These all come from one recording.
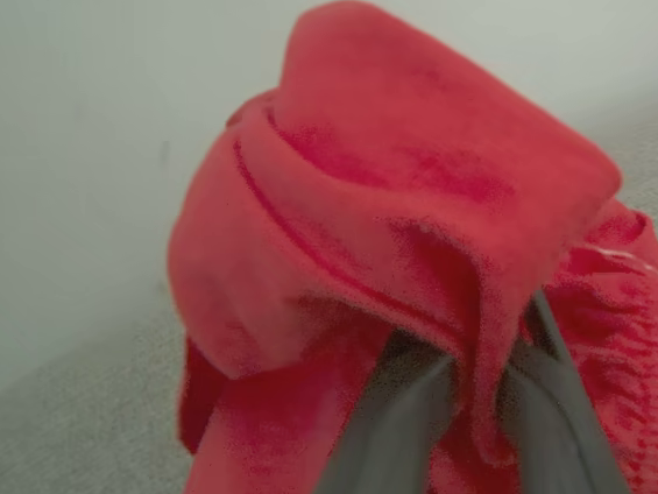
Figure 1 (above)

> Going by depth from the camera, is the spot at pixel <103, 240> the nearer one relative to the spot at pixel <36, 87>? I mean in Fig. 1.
no
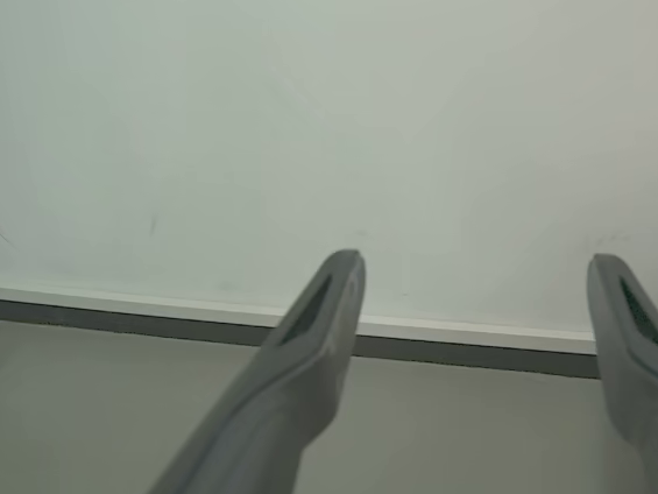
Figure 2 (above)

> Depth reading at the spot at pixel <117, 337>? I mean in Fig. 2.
Somewhere near 94.9 cm.
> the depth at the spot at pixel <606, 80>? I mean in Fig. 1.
Estimated at 42.5 cm.
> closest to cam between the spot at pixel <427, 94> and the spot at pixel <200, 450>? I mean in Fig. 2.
The spot at pixel <200, 450>, it seems.
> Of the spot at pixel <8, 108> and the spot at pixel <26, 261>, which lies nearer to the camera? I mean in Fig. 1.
Pretty sure it's the spot at pixel <8, 108>.
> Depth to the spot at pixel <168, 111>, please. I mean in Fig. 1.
The camera is 33.7 cm from the spot at pixel <168, 111>.
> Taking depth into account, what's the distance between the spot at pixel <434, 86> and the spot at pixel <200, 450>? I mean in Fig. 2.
About 55.5 cm apart.
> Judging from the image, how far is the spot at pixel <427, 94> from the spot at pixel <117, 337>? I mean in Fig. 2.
Somewhere around 62.0 cm.
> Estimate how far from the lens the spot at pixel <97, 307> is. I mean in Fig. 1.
Depth: 39.0 cm.
